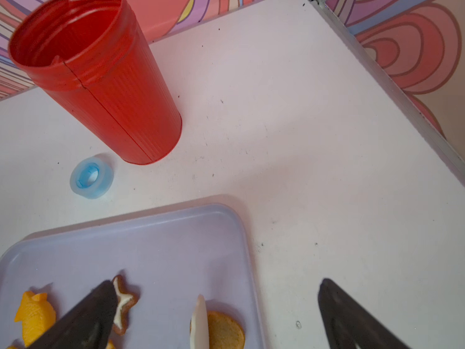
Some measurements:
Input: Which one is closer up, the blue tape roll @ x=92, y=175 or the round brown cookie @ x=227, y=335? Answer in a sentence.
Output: Measured from the camera, the closer of the blue tape roll @ x=92, y=175 and the round brown cookie @ x=227, y=335 is the round brown cookie.
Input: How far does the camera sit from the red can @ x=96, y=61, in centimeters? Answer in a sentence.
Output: From the viewpoint of this photo, the red can @ x=96, y=61 is 17.1 cm away.
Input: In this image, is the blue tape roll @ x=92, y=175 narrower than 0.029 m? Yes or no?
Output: no
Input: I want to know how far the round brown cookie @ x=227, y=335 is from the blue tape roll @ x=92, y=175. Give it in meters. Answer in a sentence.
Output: In the real scene, the round brown cookie @ x=227, y=335 and the blue tape roll @ x=92, y=175 are separated by 0.257 m, point to point.
